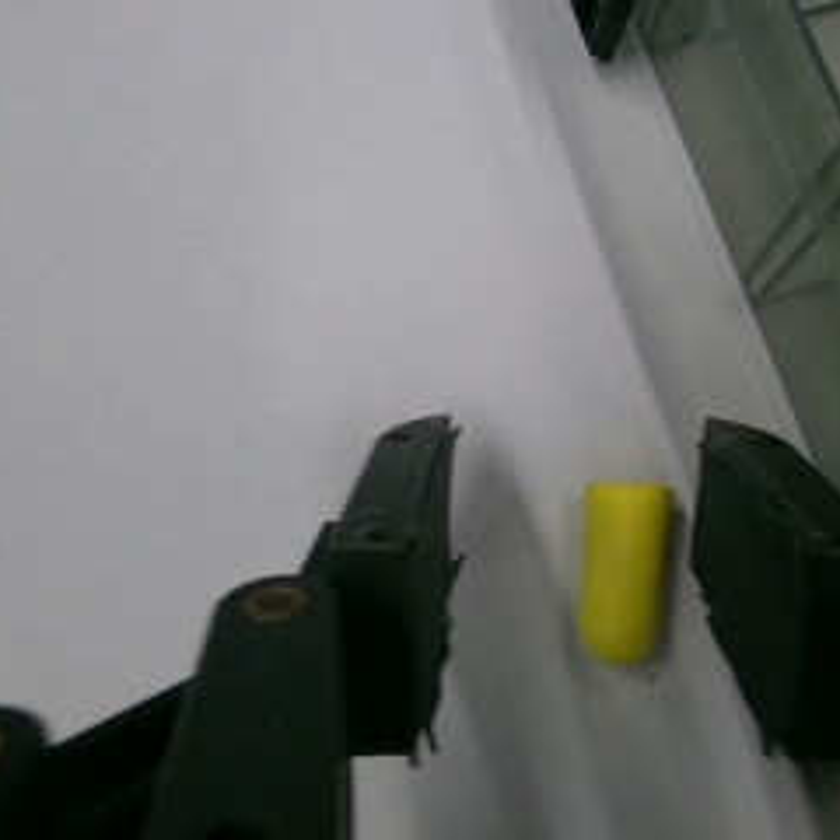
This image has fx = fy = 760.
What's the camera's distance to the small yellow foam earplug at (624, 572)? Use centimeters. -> 10.2cm
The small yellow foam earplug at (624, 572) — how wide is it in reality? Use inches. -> 0.5in
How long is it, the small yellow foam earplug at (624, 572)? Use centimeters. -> 2.4cm
